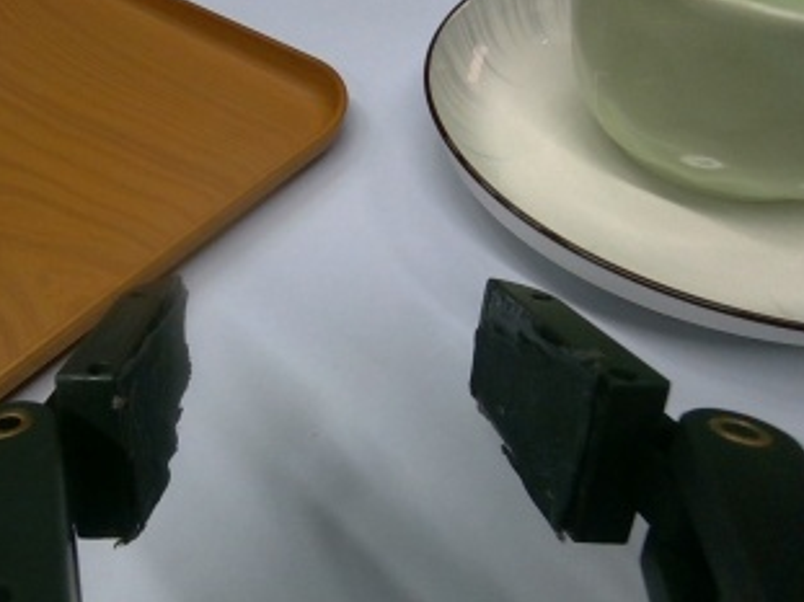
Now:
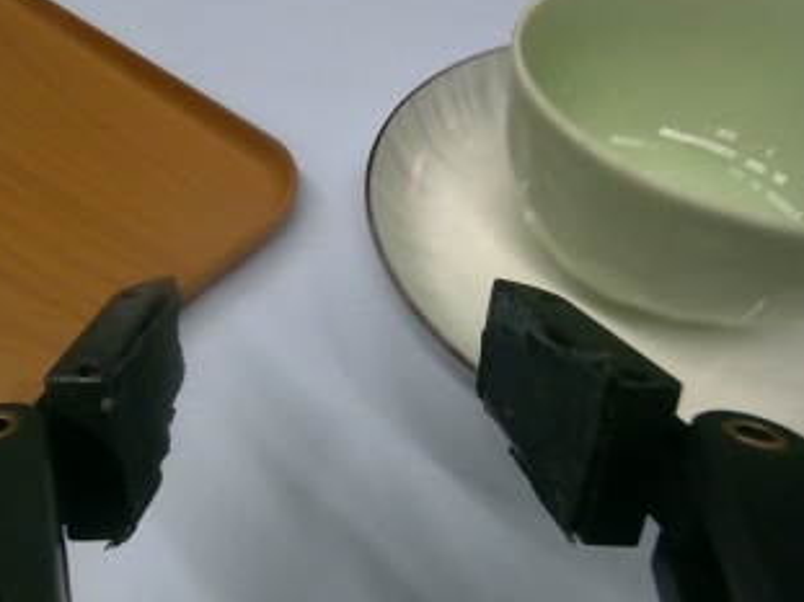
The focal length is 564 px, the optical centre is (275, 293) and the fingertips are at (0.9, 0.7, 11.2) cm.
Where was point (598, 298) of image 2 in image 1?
[677, 188]
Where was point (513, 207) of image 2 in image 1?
[578, 107]
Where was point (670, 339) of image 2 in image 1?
[757, 223]
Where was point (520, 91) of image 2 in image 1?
out of view
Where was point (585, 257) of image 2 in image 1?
[668, 140]
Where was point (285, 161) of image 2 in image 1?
[333, 81]
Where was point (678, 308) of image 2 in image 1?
[768, 184]
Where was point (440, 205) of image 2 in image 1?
[495, 114]
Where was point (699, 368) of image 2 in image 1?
[788, 249]
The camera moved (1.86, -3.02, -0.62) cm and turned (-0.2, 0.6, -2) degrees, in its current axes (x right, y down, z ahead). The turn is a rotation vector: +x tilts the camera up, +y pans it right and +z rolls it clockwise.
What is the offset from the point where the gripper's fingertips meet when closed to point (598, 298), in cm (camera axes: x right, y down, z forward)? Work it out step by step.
Same point in image 1: (677, 188)
Lens distortion: small
Corrected for the turn = (677, 188) rotated by (0.2, -0.6, 2) degrees = (672, 201)
Shift in y = 201 − 298 = -97 px
Pixels from centre = 201 − 293 = -92 px
Depth = (focal length × move down − pixels from centre × move ahead) ÷ shift = (564 × (-3.02) − (-92) × (-0.62)) ÷ (-97) = (-1703.28 − 57.04) ÷ (-97) = -1760.32 ÷ (-97) = 18.1 cm
Right of the camera = (x − centre x) × depth ÷ focal length = (598 − 275) × 18.1 ÷ 564 = 10.4 cm
Down from the camera = (y − centre y) × depth ÷ focal length = (298 − 293) × 18.1 ÷ 564 = 0.2 cm
From the fingertips = (right, down, depth) − fingertips = (10.4, 0.2, 18.1) − (0.9, 0.7, 11.2) = (9.5, -0.5, 6.9) cm
Between the fingers? no
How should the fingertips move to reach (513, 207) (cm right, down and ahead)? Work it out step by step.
Same point in image 1: (578, 107)
Lens distortion: small
Corrected for the turn = (578, 107) rotated by (0.2, -0.6, 2) degrees = (577, 116)
Shift in y = 116 − 207 = -91 px
Pixels from centre = 116 − 293 = -177 px
Depth = (focal length × move down − pixels from centre × move ahead) ÷ shift = (564 × (-3.02) − (-177) × (-0.62)) ÷ (-91) = (-1703.28 − 109.74) ÷ (-91) = -1813.02 ÷ (-91) = 19.9 cm
Right of the camera = (x − centre x) × depth ÷ focal length = (513 − 275) × 19.9 ÷ 564 = 8.4 cm
Down from the camera = (y − centre y) × depth ÷ focal length = (207 − 293) × 19.9 ÷ 564 = -3.0 cm
From the fingertips = (right, down, depth) − fingertips = (8.4, -3.0, 19.9) − (0.9, 0.7, 11.2) = (7.5, -3.7, 8.7) cm
Between the fingers? no
